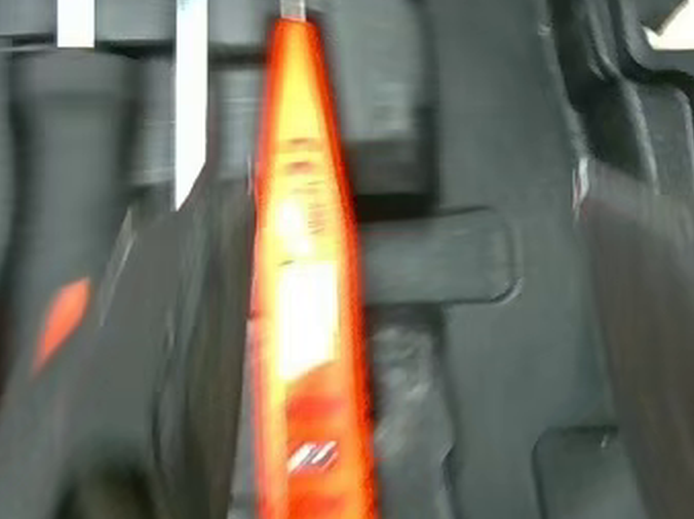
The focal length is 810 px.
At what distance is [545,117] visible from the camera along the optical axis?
0.164 m

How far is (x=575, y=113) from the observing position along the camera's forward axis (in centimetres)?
16.3

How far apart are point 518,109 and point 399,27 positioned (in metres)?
0.031

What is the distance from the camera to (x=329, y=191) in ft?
0.474

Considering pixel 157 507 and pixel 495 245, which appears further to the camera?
pixel 495 245

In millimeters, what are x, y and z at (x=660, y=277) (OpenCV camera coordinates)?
(30, 2, 76)

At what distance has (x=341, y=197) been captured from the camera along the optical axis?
14.6cm

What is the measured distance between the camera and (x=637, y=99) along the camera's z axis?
149 millimetres

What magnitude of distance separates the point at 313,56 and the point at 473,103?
3.6cm

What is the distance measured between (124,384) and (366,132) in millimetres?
92

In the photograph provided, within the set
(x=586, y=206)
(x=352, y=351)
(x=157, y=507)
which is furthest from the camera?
(x=352, y=351)

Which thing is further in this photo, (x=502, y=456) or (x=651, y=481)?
(x=502, y=456)

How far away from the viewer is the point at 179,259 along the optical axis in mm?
72

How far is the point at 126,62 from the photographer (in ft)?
0.475

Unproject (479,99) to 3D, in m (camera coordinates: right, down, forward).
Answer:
(0.027, -0.033, 0.164)

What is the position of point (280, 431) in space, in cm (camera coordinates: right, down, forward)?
(-1.1, 2.9, 13.6)

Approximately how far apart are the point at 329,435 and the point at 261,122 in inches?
2.27

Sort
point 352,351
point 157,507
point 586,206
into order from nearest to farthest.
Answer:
point 157,507, point 586,206, point 352,351

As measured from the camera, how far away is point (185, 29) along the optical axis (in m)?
0.149

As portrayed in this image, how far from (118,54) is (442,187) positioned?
0.216 feet

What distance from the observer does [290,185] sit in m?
0.144

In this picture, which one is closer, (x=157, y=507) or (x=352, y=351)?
(x=157, y=507)
